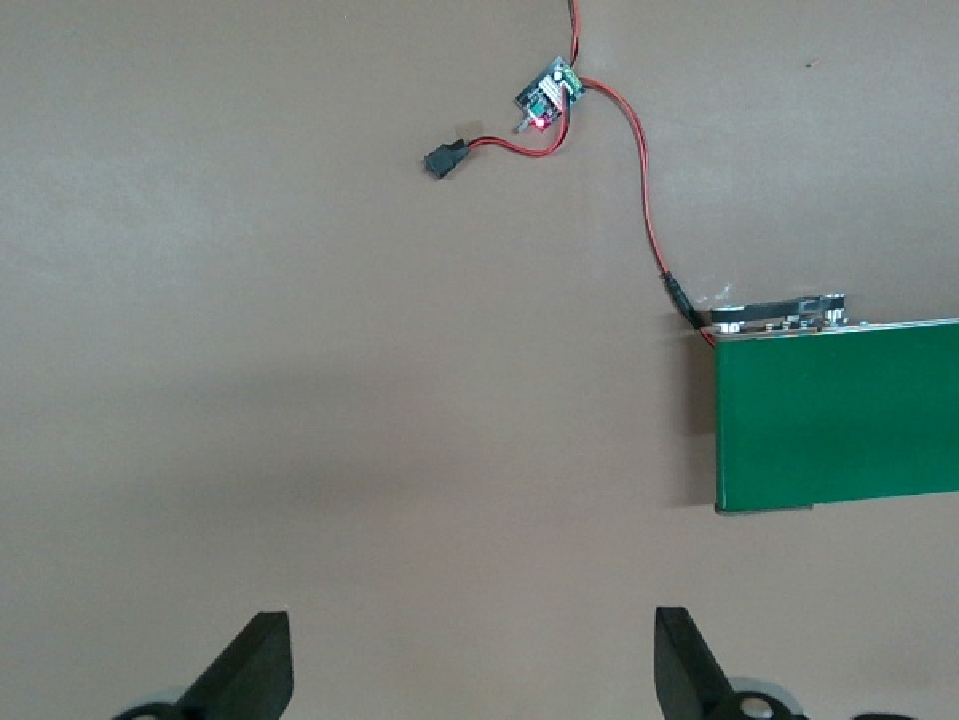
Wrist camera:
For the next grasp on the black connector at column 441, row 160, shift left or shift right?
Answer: left
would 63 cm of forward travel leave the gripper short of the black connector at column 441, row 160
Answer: no
